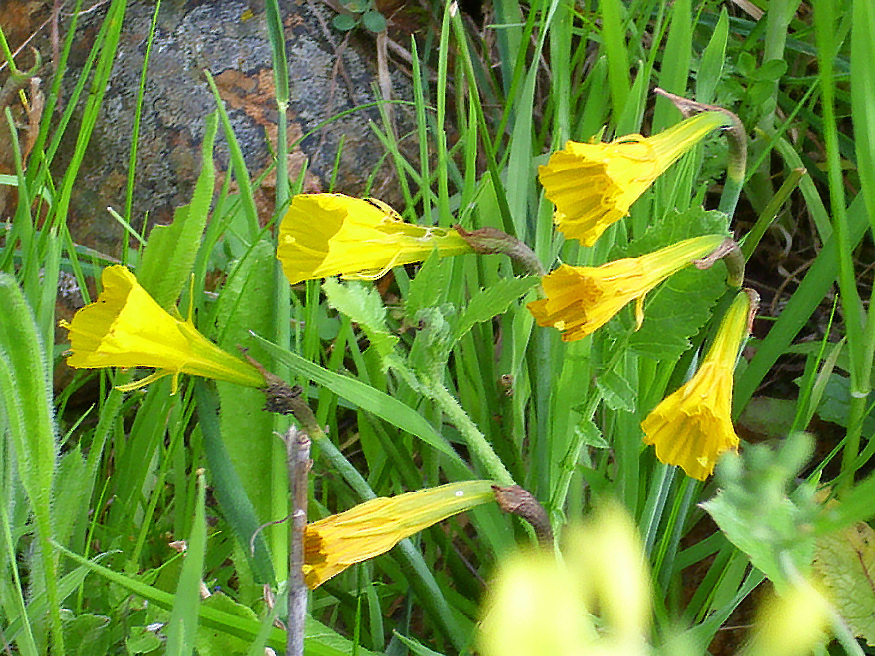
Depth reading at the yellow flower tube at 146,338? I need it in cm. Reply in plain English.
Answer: Maybe 20.3 centimetres.
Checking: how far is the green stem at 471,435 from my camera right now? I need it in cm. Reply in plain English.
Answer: About 20.6 centimetres.
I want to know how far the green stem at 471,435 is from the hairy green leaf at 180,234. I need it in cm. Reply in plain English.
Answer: roughly 6.3 centimetres
